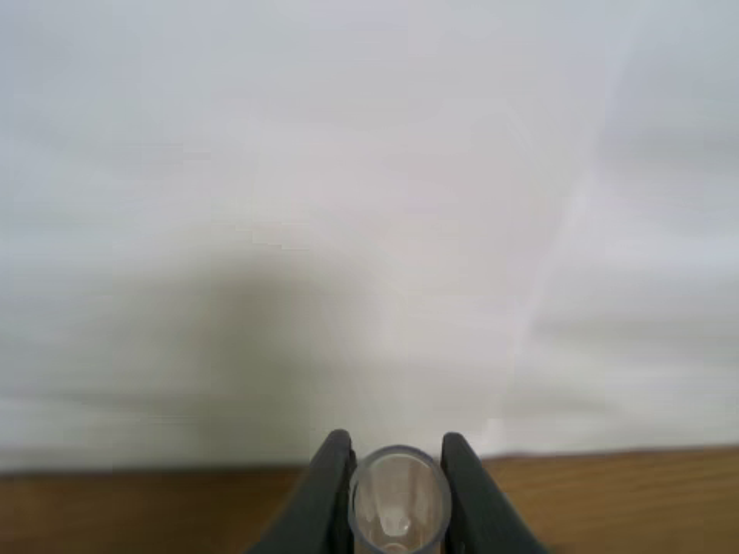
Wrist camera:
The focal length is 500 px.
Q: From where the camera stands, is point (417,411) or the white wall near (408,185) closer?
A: It looks like the white wall near (408,185) is nearer.
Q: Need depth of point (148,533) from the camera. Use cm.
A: About 39.8 cm.
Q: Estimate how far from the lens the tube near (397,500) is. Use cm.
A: Its depth is about 8.4 cm.
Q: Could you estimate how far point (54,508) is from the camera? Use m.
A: That's 0.410 m.
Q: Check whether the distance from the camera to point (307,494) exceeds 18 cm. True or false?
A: False.
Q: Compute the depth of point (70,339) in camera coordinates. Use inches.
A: The depth is 13.3 in.
